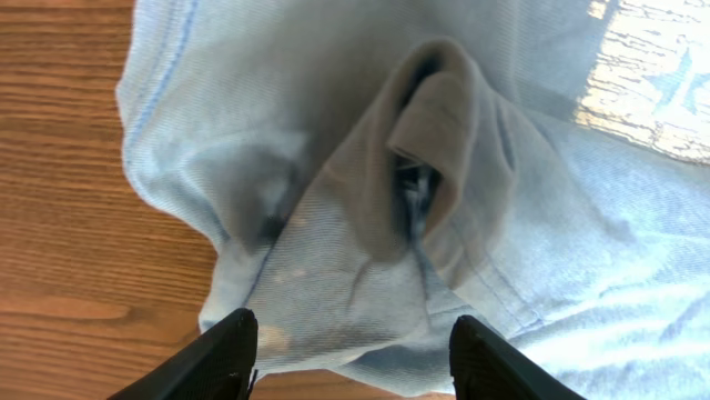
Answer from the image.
Input: How far back from the lens is the spot at pixel [92, 228] in centimeters?
Output: ~15.7 centimetres
Input: Okay, the spot at pixel [73, 155] versus the spot at pixel [212, 81]: which one's closer to the camera?
Output: the spot at pixel [212, 81]
Input: What's the camera's distance to the spot at pixel [280, 239] in centimeters?
Output: ~12.3 centimetres
Input: Depth of the spot at pixel [388, 341] from the viewer in centimeters?
Output: ~12.8 centimetres
